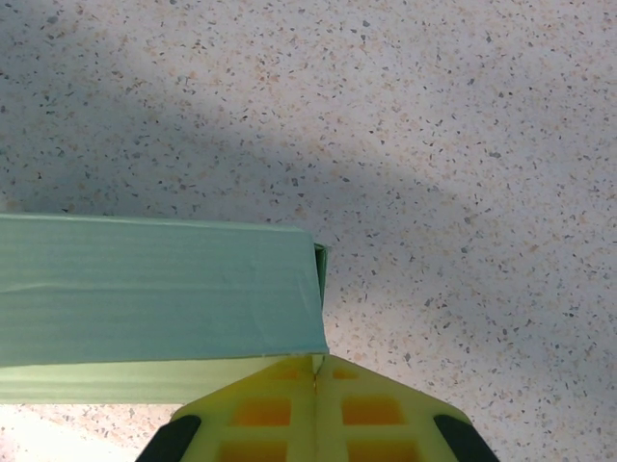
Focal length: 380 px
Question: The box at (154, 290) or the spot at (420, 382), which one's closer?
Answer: The box at (154, 290) is closer to the camera.

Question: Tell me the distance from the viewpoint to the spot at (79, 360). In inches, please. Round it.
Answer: Roughly 3 in from the viewpoint.

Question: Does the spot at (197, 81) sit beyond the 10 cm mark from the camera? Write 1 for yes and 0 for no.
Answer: 1

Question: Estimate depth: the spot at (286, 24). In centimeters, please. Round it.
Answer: Its depth is about 22 cm.

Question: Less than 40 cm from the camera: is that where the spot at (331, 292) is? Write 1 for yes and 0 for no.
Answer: 1

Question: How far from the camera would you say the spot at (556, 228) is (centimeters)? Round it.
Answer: The camera is 22 cm from the spot at (556, 228).

